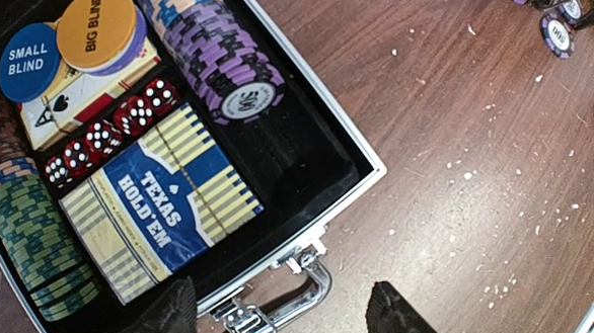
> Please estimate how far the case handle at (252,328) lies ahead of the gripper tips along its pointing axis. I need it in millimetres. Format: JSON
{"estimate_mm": 34}
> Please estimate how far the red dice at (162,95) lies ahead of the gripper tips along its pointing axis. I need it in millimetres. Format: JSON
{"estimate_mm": 98}
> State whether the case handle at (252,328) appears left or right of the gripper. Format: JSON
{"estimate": "left"}
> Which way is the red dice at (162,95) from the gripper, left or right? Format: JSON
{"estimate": "left"}
